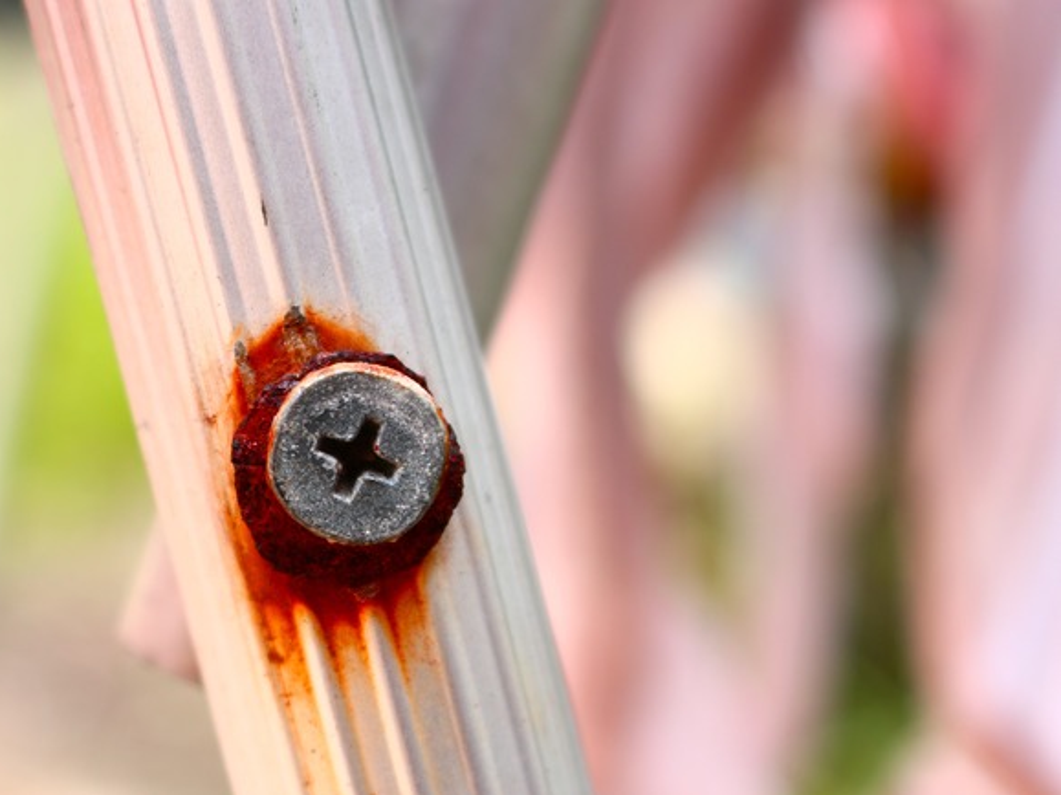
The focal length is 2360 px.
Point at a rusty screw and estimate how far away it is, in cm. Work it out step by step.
Position in the image: (347, 469)
Opposite edges: (284, 570), (407, 369)
Size in the image = sqrt((407 - 284)^2 + (570 - 369)^2) = 236 px
Physical size ≈ 1.2 cm
Distance from the camera = focal length * physical size / size in the image = 2360 * 1.2 / 236 = 12.0 cm
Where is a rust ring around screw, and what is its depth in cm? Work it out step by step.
Position in the image: (319, 544)
Opposite edges: (237, 431), (435, 543)
Size in the image = sqrt((435 - 237)^2 + (543 - 431)^2) = 227 px
Physical size ≈ 1.2 cm
Distance from the camera = focal length * physical size / size in the image = 2360 * 1.2 / 227 = 12.5 cm
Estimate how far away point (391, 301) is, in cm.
12.8
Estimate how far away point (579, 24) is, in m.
0.152
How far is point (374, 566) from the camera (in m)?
0.125
